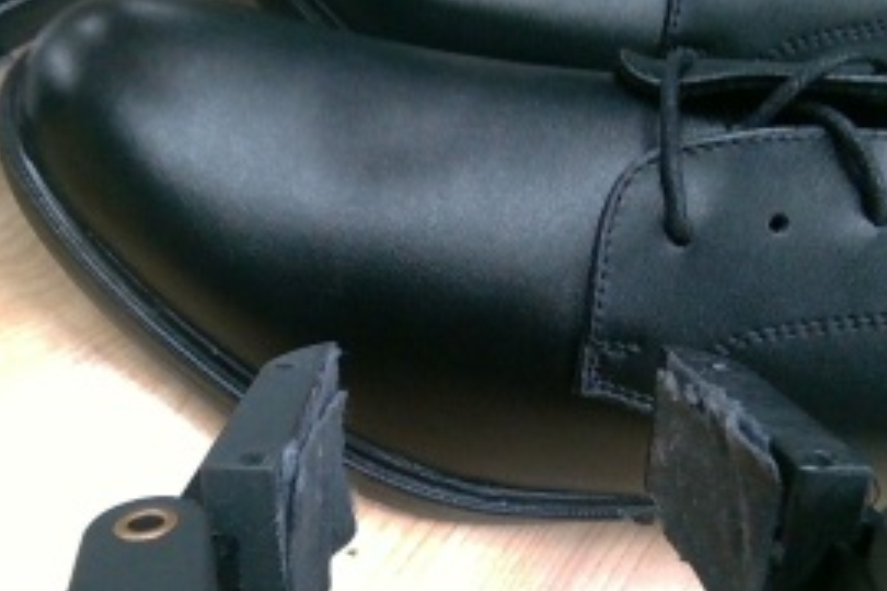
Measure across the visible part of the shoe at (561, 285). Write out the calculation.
Actual size ~ 10.3 cm
Edge pixels: (542, 513), (580, 68)
Apparent size = sqrt((580 - 542)**2 + (513 - 68)**2) = 447 px
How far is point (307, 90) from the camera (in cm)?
14.9
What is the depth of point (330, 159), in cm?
14.7
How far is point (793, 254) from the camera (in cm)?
14.7
